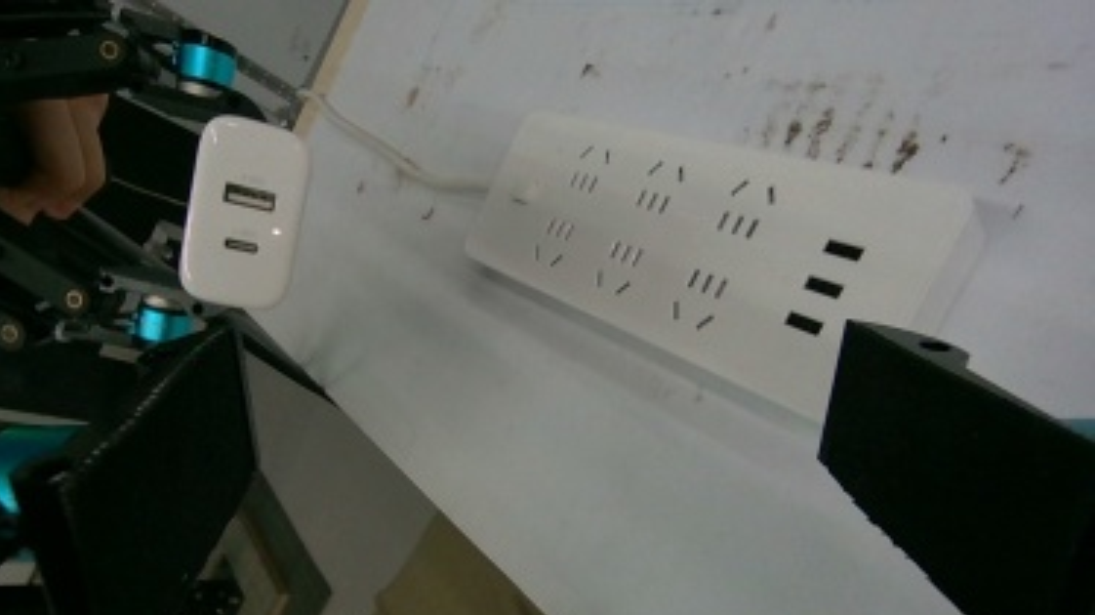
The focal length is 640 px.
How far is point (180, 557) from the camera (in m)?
0.078
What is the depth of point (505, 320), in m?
0.356
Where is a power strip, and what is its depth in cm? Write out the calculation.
Pixel: (727, 247)
Edge pixels: (672, 353), (766, 155)
Span in the image = √((766 - 672)² + (353 - 155)²) = 219 px
Actual span ≈ 8.5 cm
Depth = focal length × actual span / span in the image = 640 × 8.5 / 219 = 24.8 cm
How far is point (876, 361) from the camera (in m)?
0.090
